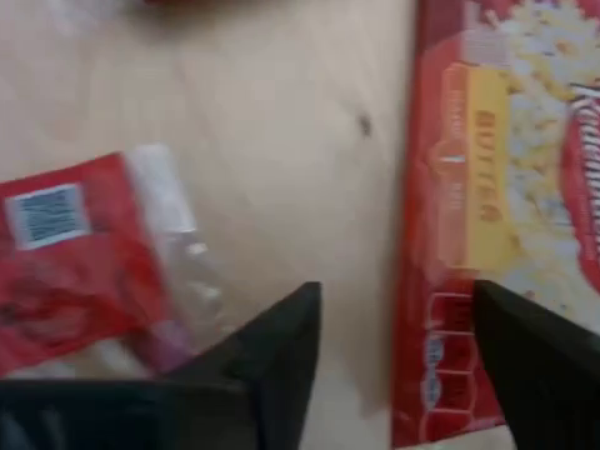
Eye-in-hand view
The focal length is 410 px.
If you counted objects on each side of the photo's vertical midline, which side's count, right or left, would include the barcode?

left

If the robot turns its camera a little to the left, does the popcorn-picture bag at <555, 188> move toward the middle of the view?

no

After a vertical cut through the gripper's center, which piece, right or left, should I keep to hold on to the barcode?

left

